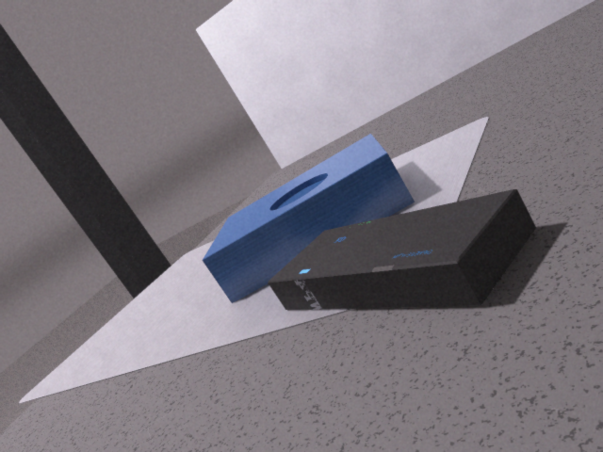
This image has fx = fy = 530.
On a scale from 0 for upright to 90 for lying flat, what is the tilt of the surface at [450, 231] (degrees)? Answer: 90
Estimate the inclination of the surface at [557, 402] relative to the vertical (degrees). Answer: 90
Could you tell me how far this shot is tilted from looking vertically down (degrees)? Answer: 77
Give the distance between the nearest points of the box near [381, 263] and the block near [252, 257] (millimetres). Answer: 28
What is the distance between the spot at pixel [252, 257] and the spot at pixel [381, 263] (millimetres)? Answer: 153
